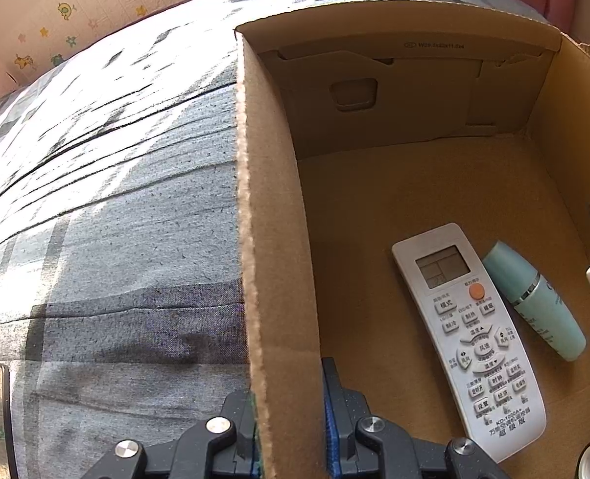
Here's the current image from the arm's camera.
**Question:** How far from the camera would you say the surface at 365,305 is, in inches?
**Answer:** Roughly 6.4 in.

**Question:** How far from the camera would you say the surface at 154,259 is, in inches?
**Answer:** Roughly 8.1 in.

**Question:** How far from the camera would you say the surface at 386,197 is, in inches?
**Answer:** Roughly 7.6 in.

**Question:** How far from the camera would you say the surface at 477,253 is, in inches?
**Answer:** Roughly 6.5 in.

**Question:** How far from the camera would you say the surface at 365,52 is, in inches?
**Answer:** Roughly 5.8 in.

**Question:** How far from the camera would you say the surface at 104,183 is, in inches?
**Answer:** Roughly 10.6 in.

